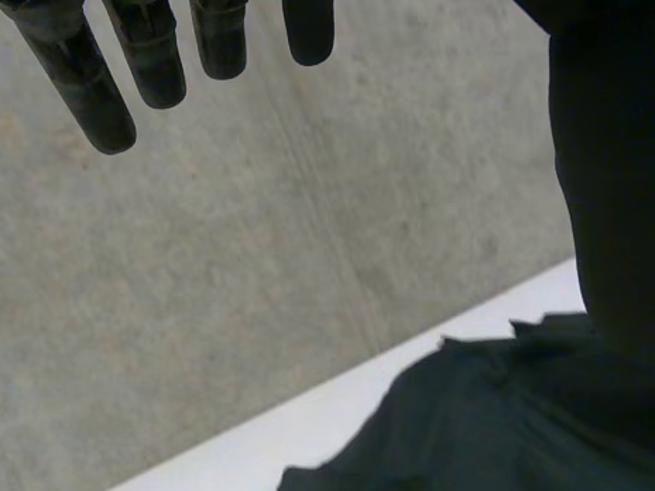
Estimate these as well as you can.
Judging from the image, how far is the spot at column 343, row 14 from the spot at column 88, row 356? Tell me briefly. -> It comes to 53.1 cm.
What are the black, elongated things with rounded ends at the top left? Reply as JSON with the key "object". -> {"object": "robot fingers"}
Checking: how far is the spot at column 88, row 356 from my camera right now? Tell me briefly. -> It's 66.7 cm away.
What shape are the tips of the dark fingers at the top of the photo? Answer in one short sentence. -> The fingertips are rounded.
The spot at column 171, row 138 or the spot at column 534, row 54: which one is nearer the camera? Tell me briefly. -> Pretty sure it's the spot at column 171, row 138.
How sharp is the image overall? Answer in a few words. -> Somewhat soft and blurry.
